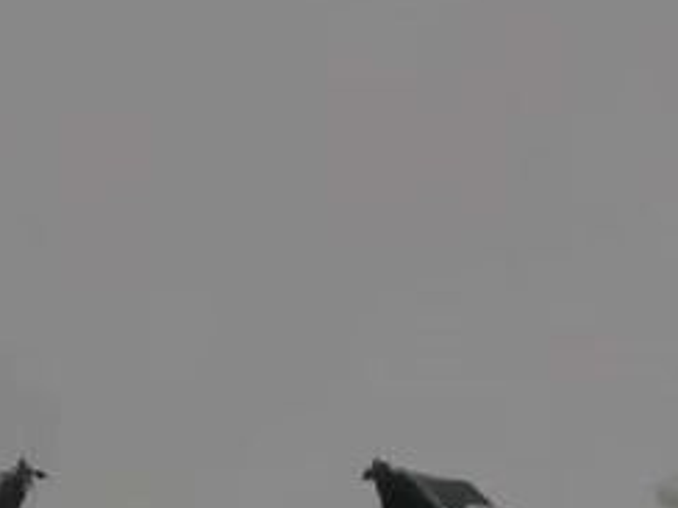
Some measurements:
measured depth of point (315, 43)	57.0 cm
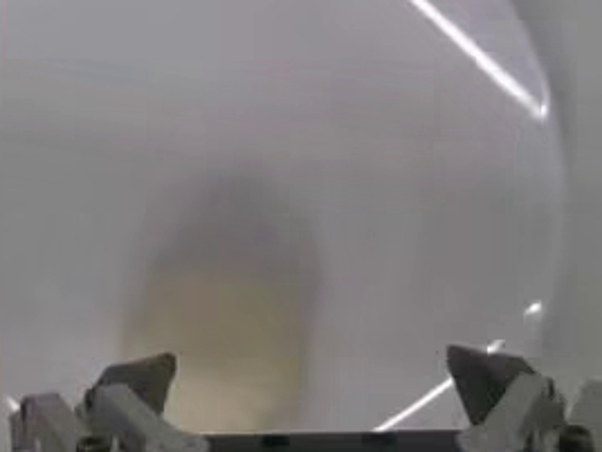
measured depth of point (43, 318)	33.4 cm
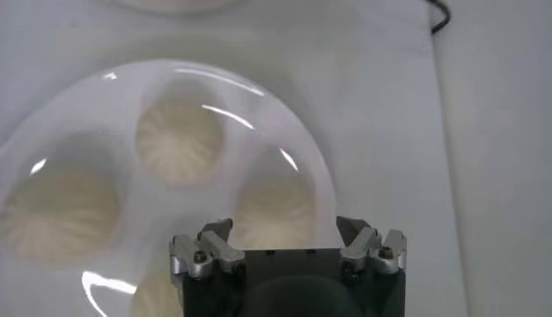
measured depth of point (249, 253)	16.2 cm
